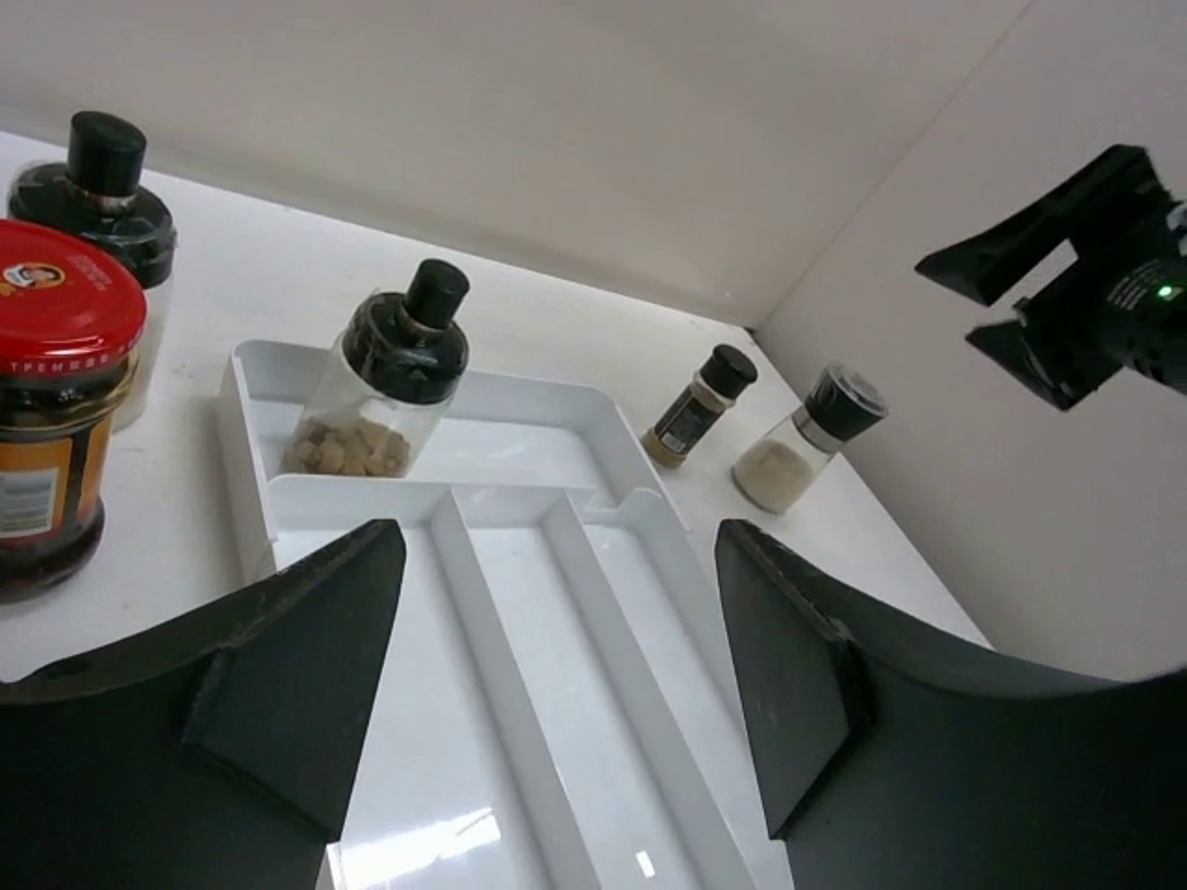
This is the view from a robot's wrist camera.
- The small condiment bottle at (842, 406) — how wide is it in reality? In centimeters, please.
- 4.9 centimeters.
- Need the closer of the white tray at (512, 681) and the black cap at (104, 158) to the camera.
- The black cap.
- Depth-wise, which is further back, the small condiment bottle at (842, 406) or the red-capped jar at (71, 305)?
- The small condiment bottle.
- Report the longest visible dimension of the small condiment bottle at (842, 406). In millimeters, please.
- 138 millimeters.
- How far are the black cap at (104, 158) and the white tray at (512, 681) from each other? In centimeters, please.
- 27.5 centimeters.
